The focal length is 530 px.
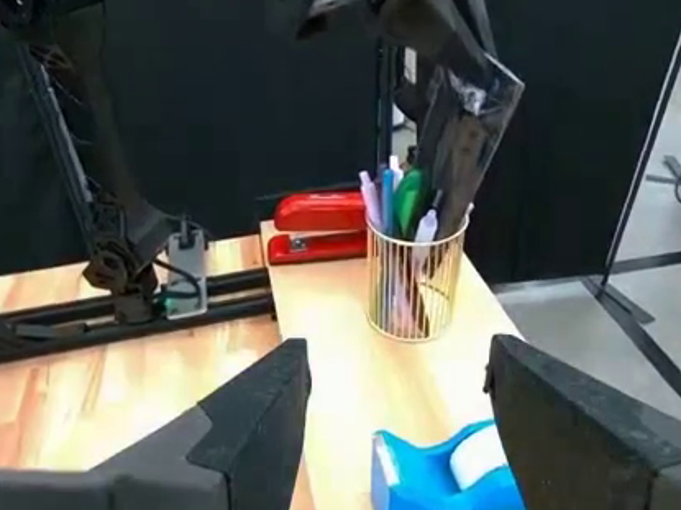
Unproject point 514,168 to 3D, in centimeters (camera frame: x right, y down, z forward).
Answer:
(54.6, -27.2, 166.4)

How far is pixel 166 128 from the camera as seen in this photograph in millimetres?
1366

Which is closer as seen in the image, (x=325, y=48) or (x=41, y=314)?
(x=41, y=314)

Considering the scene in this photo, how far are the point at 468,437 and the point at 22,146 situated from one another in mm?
1349

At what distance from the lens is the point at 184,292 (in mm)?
693

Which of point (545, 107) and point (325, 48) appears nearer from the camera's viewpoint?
point (325, 48)

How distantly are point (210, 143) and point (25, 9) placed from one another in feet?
3.275

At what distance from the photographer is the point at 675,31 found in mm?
1509

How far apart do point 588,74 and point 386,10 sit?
4.789 ft

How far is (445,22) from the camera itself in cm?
30.9

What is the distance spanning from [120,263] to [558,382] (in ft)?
1.903

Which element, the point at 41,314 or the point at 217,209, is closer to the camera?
the point at 41,314

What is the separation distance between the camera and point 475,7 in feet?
1.047

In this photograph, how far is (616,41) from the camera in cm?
149.7

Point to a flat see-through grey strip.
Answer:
(470, 113)

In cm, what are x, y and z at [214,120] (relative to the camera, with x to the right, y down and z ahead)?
(-32.5, -34.6, 137.9)

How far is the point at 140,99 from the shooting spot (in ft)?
4.315

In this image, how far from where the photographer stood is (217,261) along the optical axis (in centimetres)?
79.6
